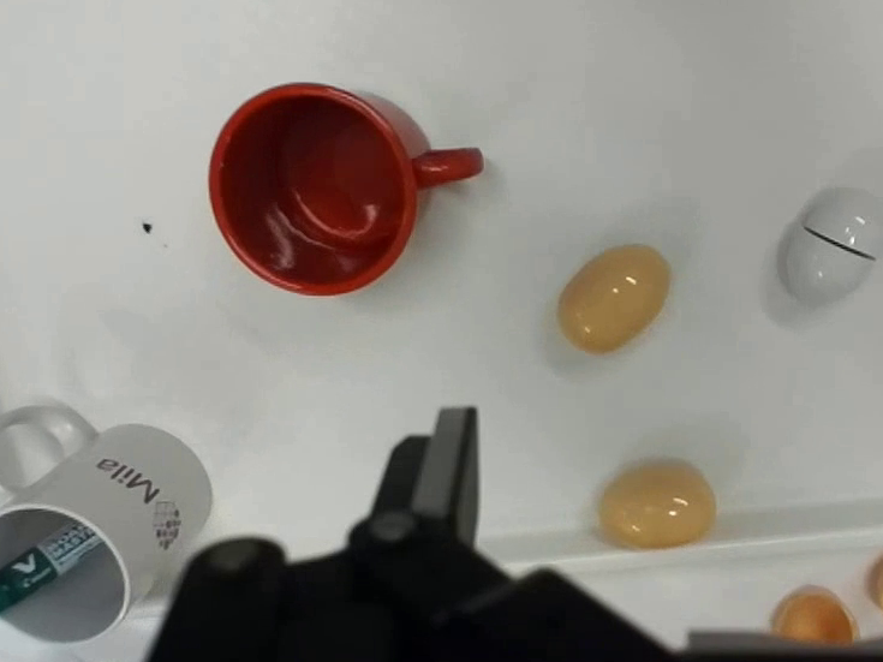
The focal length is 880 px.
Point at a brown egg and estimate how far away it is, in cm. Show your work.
Location: (656, 501)
Endpoints: (600, 505), (715, 505)
Size in the image = 715 - 600 = 115 px
Real size: about 6.3 cm
Depth = focal length * real size / size in the image = 880 * 6.3 / 115 = 48.2 cm
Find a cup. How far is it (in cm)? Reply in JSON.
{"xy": [127, 483], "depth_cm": 46.9}
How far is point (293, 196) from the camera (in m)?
0.458
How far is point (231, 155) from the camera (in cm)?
39.0
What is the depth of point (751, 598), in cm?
52.2
